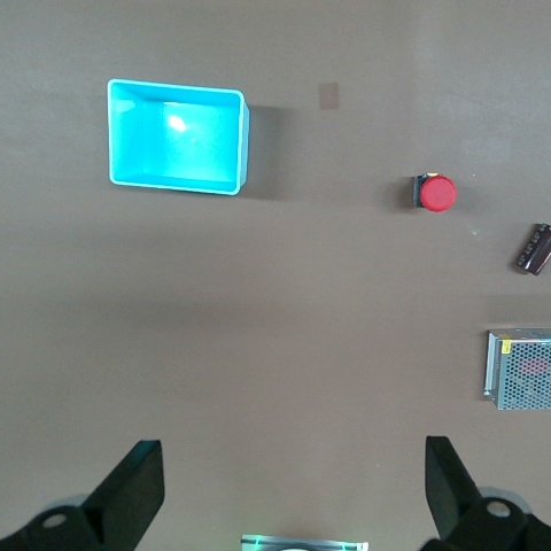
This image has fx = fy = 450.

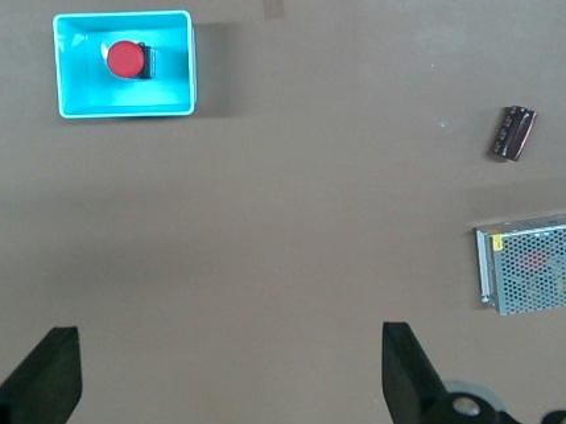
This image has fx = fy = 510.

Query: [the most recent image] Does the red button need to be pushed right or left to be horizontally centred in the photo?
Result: right
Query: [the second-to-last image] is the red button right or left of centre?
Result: right
